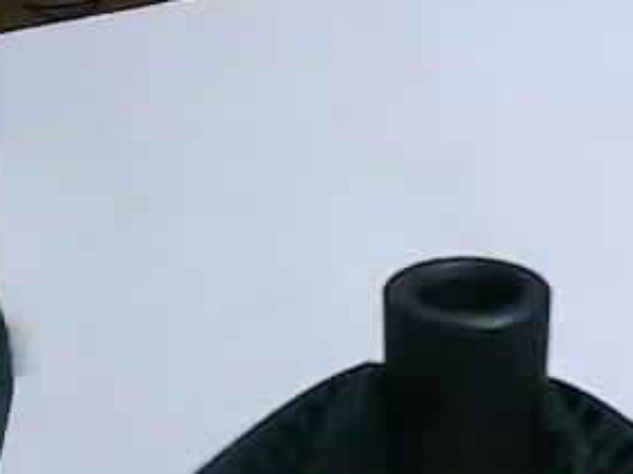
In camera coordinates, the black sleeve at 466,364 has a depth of 12.0 centimeters.
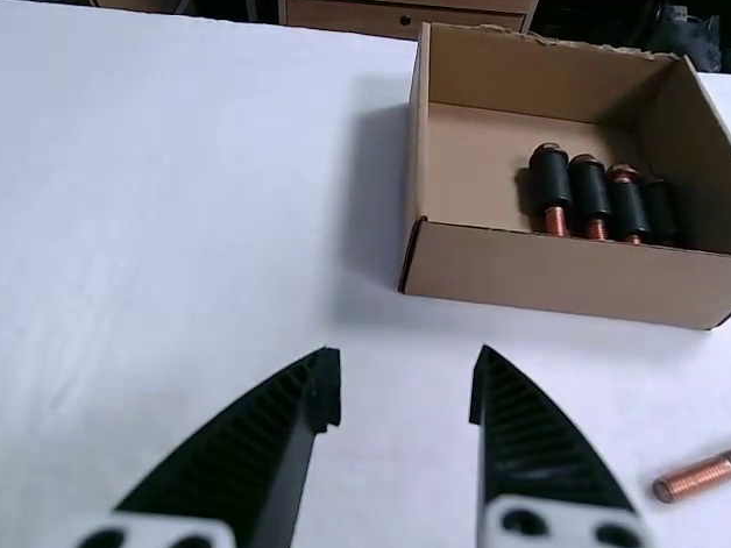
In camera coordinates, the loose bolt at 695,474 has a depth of 20.4 centimeters.
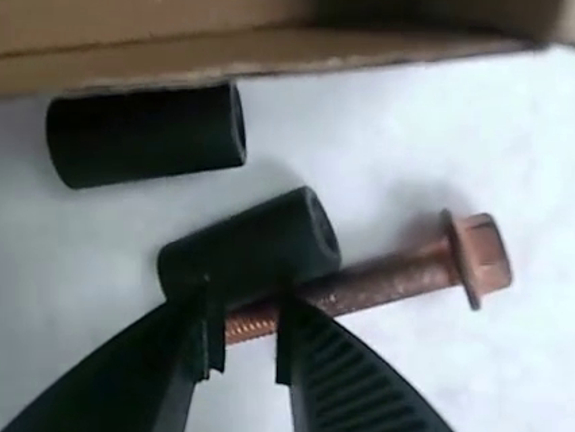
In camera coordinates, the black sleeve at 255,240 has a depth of 11.5 centimeters.
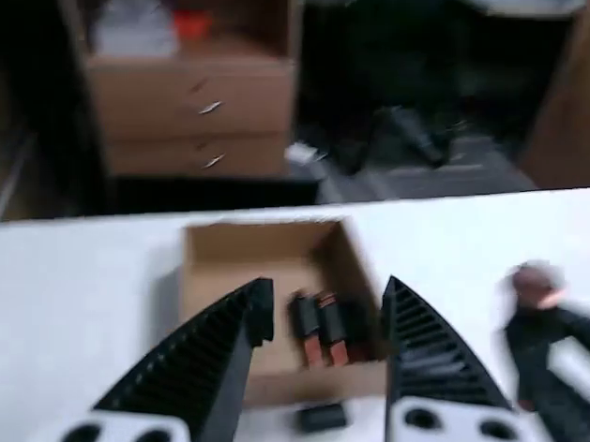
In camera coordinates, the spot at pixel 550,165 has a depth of 194.0 centimeters.
